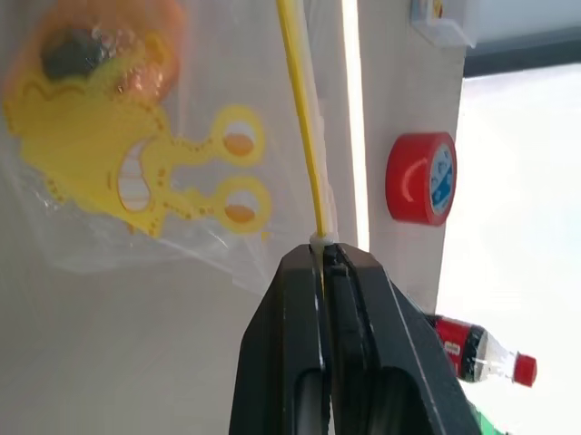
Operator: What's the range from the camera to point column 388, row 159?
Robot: 429 mm
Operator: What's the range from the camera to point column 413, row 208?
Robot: 416 mm
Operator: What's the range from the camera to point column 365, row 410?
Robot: 61 mm
